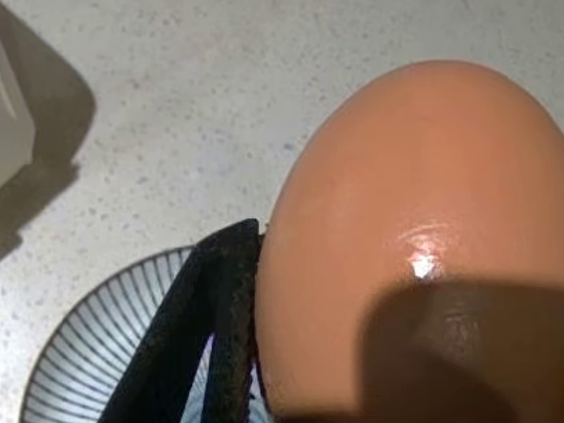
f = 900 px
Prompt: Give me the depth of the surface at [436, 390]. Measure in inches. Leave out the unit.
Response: 4

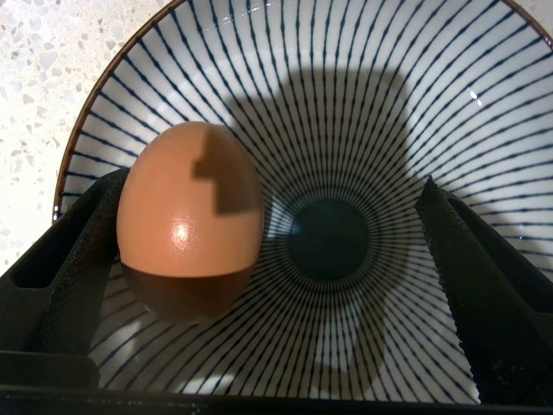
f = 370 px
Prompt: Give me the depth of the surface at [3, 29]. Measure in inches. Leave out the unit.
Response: 5

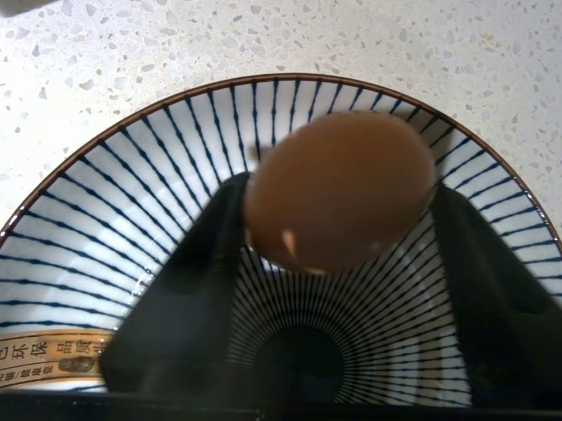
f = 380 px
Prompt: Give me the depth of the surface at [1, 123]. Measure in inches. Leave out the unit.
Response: 5

